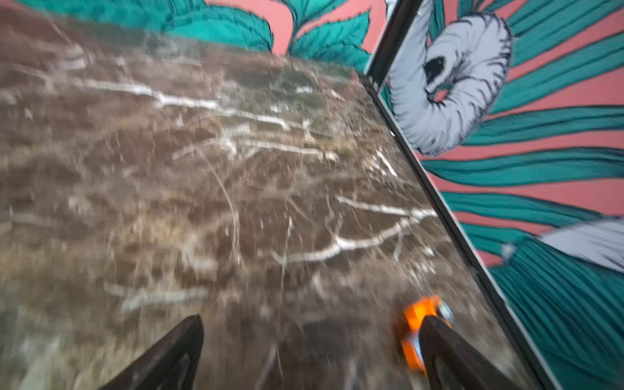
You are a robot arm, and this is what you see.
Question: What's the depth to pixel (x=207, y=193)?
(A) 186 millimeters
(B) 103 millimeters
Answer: A

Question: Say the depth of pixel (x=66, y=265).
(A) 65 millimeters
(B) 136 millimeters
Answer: B

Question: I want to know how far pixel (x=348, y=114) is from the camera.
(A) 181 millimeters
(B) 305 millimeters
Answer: B

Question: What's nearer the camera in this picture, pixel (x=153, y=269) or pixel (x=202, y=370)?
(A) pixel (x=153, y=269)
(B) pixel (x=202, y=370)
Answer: B

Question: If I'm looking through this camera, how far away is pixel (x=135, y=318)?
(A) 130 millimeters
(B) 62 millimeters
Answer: A

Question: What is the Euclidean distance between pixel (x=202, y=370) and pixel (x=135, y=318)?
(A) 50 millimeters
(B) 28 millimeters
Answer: A

